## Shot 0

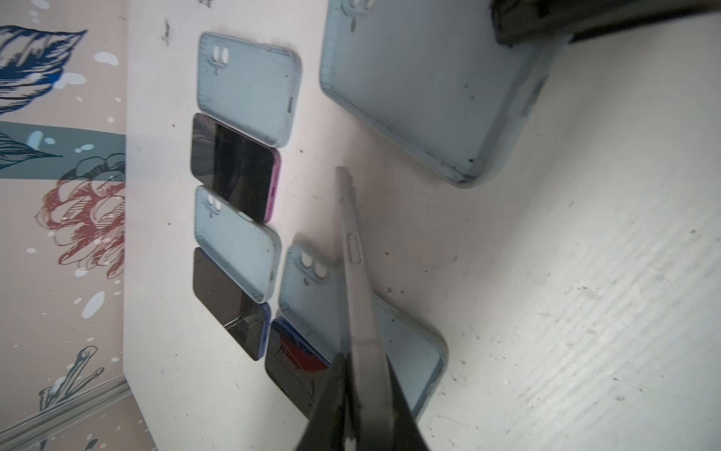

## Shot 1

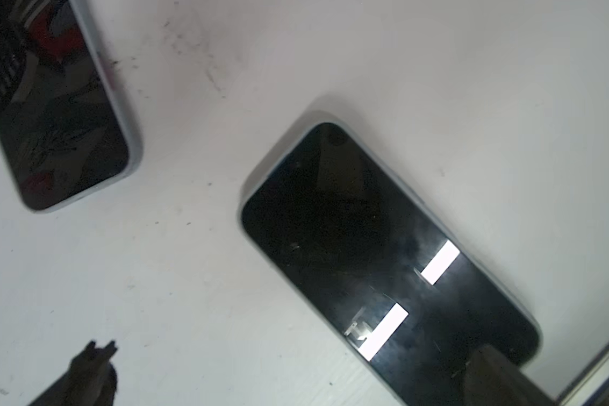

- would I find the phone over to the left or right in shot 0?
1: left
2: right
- 1
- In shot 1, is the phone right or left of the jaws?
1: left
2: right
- 1
